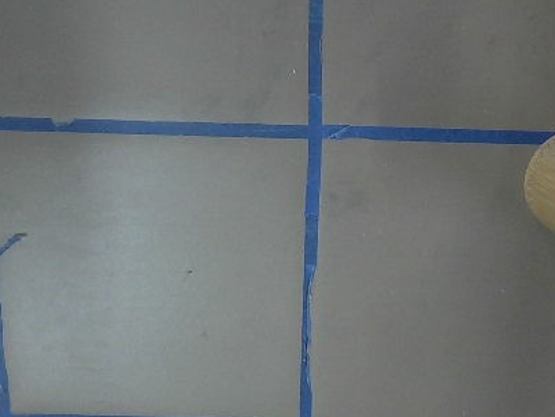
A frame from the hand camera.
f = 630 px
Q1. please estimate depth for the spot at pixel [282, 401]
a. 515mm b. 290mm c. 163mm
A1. a

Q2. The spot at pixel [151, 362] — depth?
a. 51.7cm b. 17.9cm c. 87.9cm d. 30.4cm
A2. a

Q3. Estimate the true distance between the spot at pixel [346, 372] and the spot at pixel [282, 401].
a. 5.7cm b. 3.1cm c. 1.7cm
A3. a

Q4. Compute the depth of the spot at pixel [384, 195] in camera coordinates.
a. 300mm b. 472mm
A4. b

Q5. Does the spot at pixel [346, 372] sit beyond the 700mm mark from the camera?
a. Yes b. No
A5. b

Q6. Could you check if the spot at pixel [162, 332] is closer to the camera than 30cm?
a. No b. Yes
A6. a

